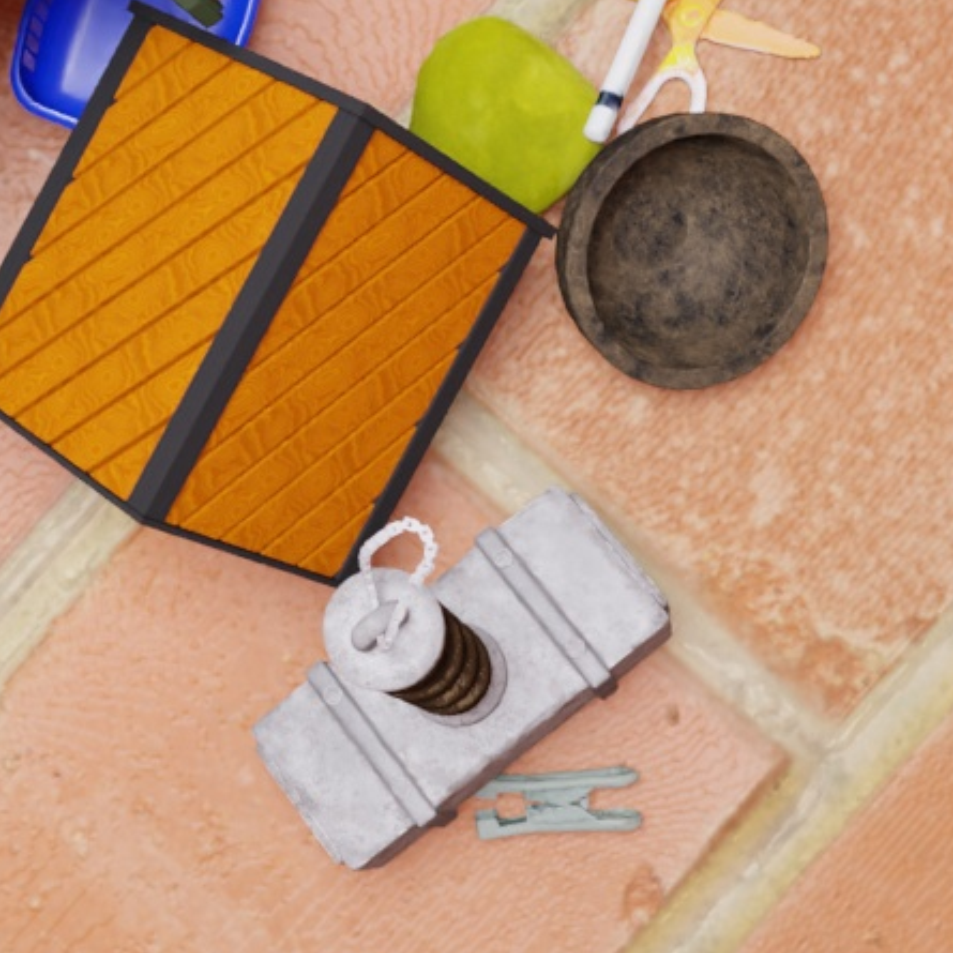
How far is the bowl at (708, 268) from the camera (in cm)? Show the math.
Edge pixels: (692, 112), (692, 389)
True span ≈ 12.2 cm
Span in pixels = 389 − 112 = 277 px
Focal length ≈ 1970 px
Distance = focal length × true span ÷ span in pixels = 1970 × 12.2 ÷ 277 = 86.8 cm
